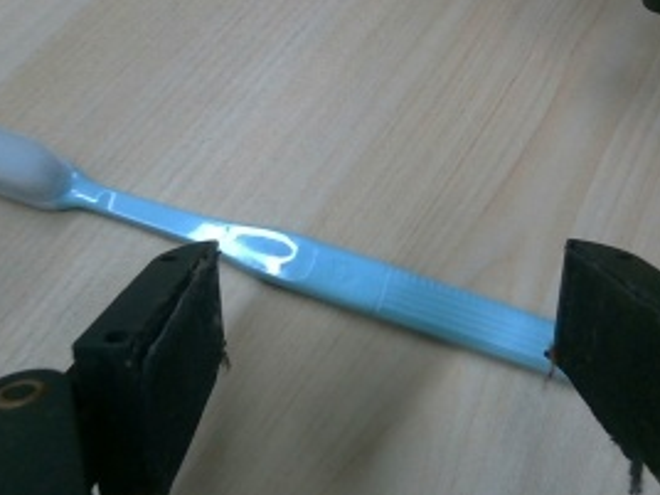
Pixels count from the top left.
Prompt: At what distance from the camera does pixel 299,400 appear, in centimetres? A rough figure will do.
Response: 12 cm from the camera.

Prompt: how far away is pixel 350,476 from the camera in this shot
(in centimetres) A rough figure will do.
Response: I'd estimate 12 cm.

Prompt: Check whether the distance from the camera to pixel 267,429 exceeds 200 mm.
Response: Nope.

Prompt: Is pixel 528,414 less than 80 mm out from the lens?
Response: Nope.

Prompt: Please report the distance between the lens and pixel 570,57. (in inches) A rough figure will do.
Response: 6 in, roughly.

